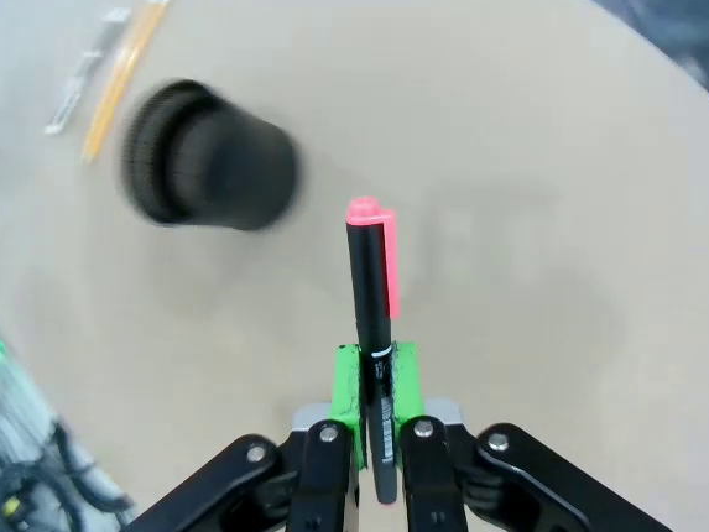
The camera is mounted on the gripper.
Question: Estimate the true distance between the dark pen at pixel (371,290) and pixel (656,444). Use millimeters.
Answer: around 281 mm

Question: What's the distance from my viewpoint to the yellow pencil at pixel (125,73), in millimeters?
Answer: around 348 mm

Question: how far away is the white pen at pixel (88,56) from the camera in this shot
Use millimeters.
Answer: around 360 mm

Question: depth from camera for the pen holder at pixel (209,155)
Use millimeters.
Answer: around 301 mm

